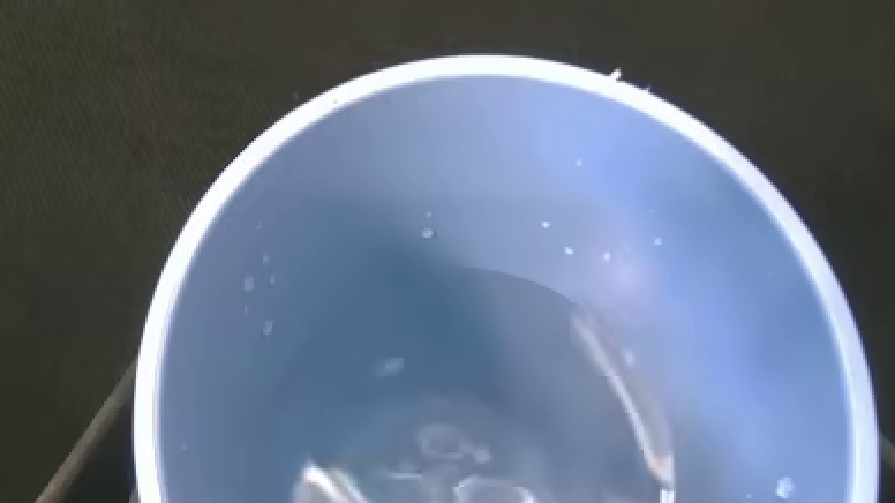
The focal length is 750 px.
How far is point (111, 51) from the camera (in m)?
0.21
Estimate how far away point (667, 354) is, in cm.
10.5
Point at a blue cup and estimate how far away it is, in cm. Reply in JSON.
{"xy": [506, 432], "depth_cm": 12.4}
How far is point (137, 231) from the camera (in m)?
0.20
